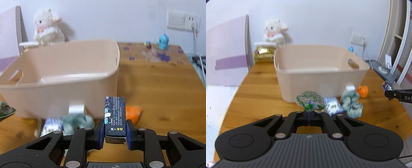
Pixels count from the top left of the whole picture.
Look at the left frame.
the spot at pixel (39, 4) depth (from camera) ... 638 millimeters
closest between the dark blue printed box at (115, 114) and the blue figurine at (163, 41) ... the dark blue printed box
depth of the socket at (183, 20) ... 559 millimeters
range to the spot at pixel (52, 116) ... 304 millimeters
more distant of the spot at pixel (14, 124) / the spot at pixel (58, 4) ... the spot at pixel (58, 4)
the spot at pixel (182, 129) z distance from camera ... 266 millimeters
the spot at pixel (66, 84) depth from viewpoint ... 241 millimeters
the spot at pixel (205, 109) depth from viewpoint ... 297 millimeters
